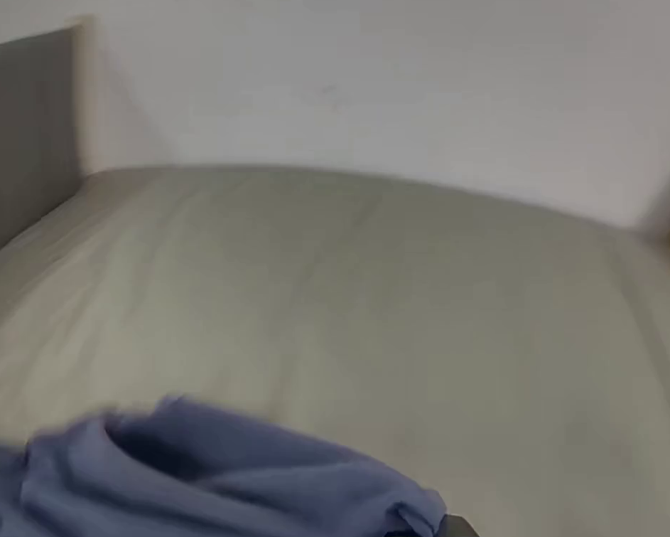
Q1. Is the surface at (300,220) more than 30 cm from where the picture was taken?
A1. yes

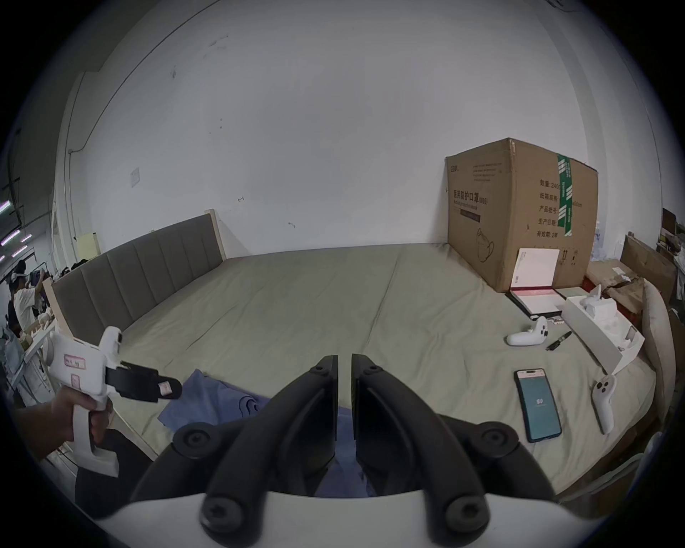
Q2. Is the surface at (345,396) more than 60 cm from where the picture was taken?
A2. no

